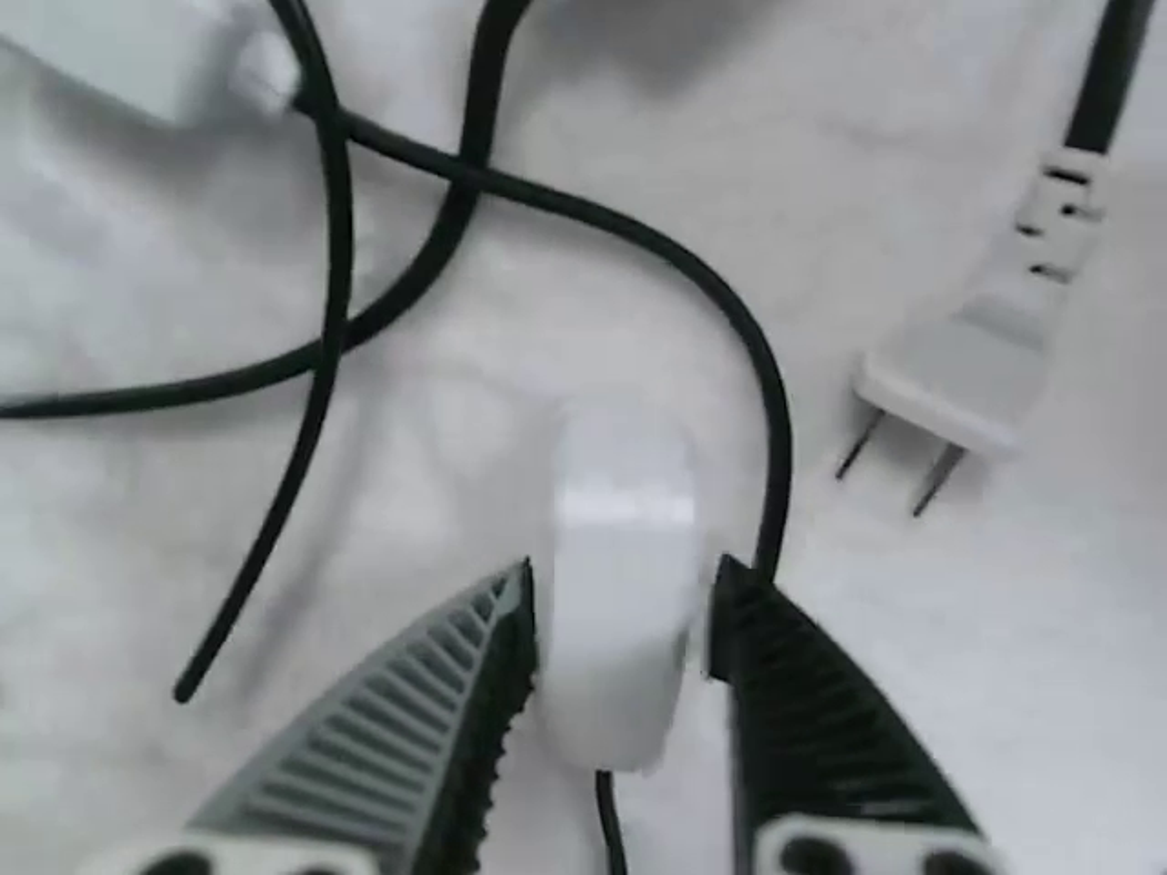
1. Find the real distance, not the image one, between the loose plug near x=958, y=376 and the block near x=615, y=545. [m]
0.05 m.
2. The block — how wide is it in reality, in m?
0.02 m.
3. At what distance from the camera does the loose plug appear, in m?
0.11 m.
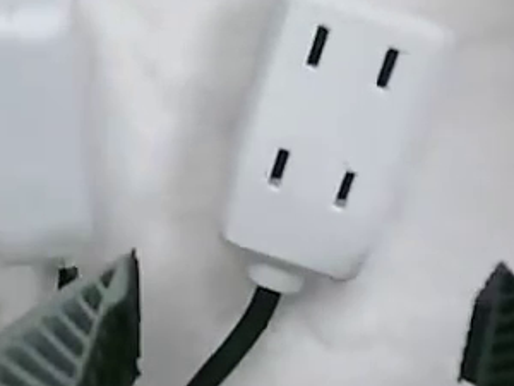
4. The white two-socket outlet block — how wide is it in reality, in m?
0.03 m.
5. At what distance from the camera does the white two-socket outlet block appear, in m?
0.14 m.
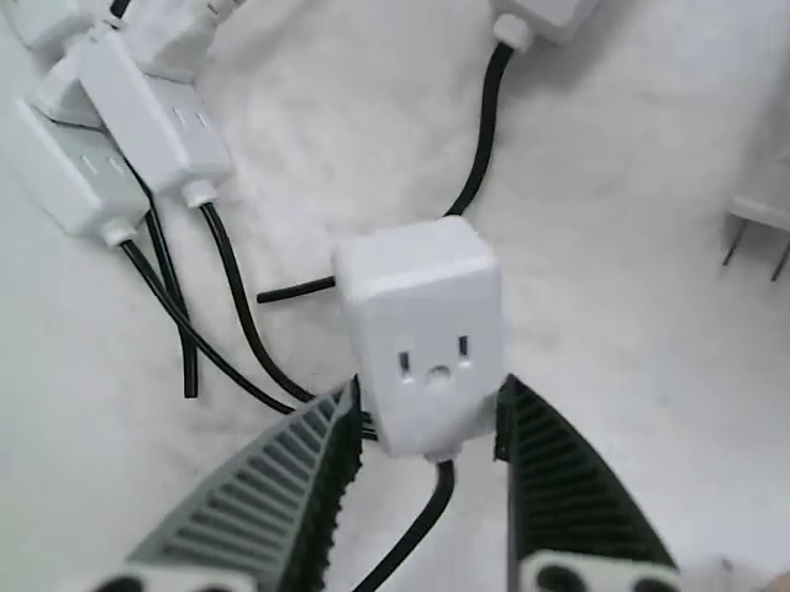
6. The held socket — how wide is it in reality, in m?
0.03 m.
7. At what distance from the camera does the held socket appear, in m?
0.12 m.
